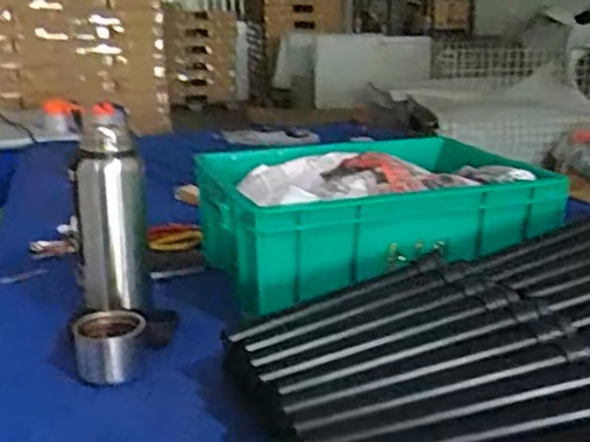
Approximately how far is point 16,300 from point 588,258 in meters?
0.678

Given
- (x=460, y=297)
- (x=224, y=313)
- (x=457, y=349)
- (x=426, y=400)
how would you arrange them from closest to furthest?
(x=426, y=400), (x=457, y=349), (x=460, y=297), (x=224, y=313)

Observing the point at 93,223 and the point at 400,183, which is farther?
the point at 400,183

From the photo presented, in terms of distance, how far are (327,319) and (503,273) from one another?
184mm

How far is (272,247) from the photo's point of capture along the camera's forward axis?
703 millimetres

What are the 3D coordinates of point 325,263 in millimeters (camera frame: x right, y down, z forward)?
(33, 46, 744)

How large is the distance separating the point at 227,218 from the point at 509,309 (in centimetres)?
32.2

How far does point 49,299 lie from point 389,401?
52.5 cm

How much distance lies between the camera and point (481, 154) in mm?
978

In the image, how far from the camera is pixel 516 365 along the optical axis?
1.674ft

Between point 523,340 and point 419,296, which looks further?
point 419,296

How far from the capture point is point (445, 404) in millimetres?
479

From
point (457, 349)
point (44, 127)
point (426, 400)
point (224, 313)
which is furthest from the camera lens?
point (44, 127)

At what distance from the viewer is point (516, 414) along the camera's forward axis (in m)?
0.457

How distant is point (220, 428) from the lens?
57.9cm

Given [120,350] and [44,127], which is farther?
[44,127]

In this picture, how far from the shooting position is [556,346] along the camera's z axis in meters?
0.527

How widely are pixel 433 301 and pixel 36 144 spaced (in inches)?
56.58

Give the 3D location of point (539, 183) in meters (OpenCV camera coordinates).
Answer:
(0.280, -0.043, 0.779)

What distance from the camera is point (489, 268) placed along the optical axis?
0.675 m

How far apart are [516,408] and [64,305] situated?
58.1 cm

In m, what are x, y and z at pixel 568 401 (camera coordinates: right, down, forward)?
(0.185, 0.123, 0.460)

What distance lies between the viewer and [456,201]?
0.756 m
